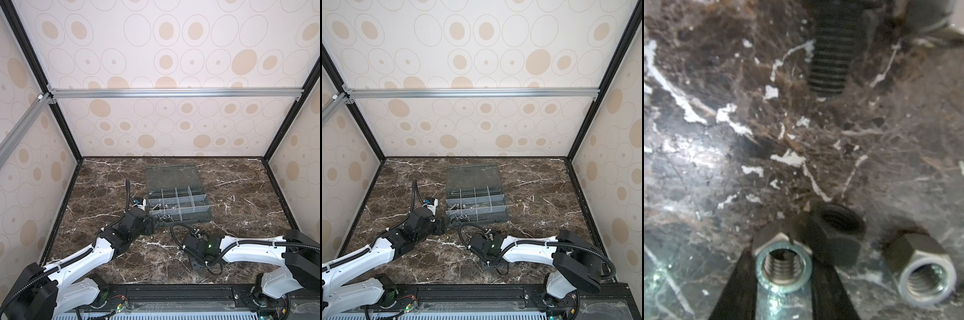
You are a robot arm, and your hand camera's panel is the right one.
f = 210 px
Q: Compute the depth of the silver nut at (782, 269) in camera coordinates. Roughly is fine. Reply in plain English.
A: Somewhere near 9 centimeters.
